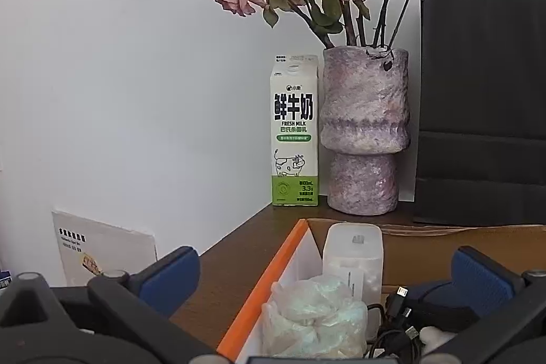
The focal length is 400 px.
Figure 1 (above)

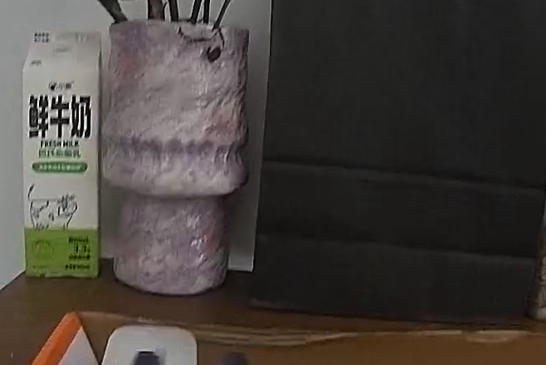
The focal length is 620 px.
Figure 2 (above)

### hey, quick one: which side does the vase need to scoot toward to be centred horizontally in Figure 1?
left

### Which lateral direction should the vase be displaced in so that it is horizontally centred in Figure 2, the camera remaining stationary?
right

